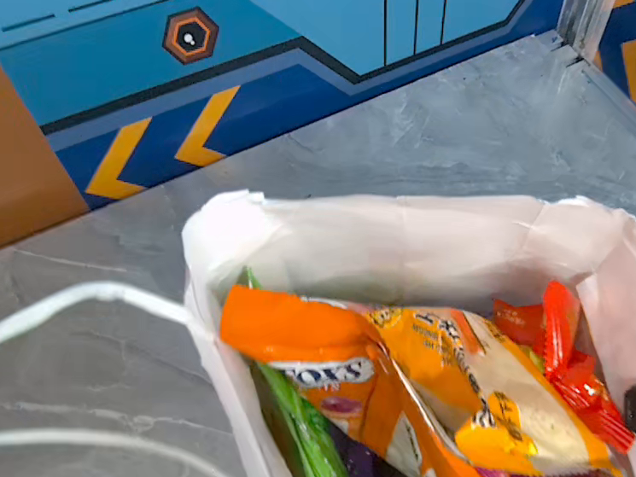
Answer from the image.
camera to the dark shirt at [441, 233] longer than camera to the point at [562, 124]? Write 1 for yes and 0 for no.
I don't see any dark shirt in this image.

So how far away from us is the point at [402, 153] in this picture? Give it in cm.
about 59.5 centimeters

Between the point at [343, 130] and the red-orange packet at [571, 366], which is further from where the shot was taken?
the point at [343, 130]

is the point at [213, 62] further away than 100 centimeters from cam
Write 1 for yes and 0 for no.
0

